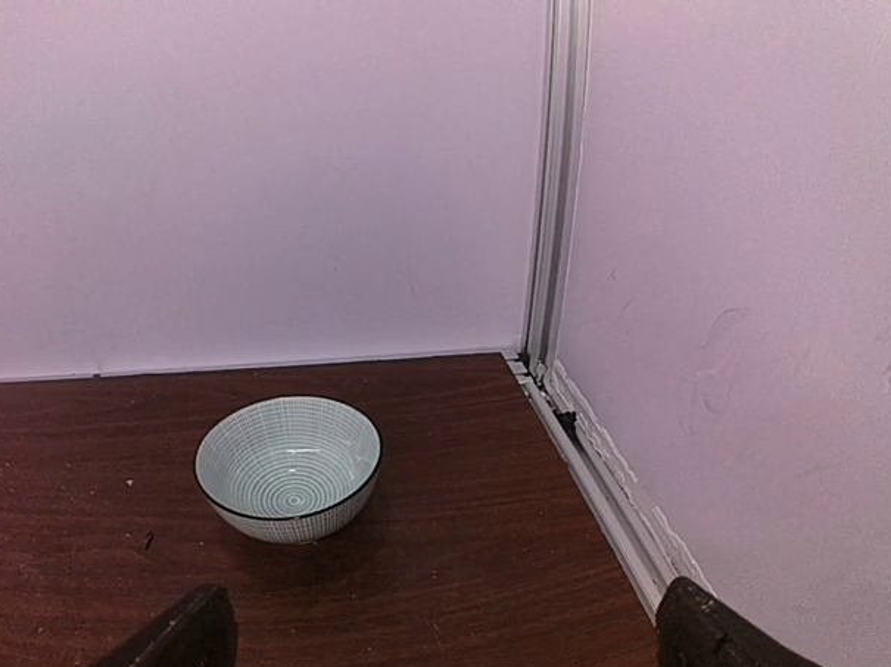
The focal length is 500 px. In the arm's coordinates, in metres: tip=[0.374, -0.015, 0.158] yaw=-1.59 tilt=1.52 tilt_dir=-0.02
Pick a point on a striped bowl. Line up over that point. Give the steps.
Striped bowl: pixel (286, 467)
Spot straight below the gripper: below the image
Error right in the image ≈ -0.098 m
Error up in the image ≈ 0.185 m
Image right, in the arm's axes = (cos(yaw), sin(yaw)) = (cos(-1.59), sin(-1.59)) = (-0.019, -1.000)
Image up, in the arm's axes = (-sin(yaw), cos(yaw)) = (1.000, -0.019)
Move = error right × image right + error up × image up = -0.098 × (-0.019, -1.000) + 0.185 × (1.000, -0.019) = (0.187, 0.094) m
Target = tip + move = (0.374, -0.015) + (0.187, 0.094) = (0.561, 0.079) m
Distance to move = √(0.187² + 0.094²) = 0.209 m
Lined up already (within 0.02 m)? 0.209 ≥ 0.02, so no
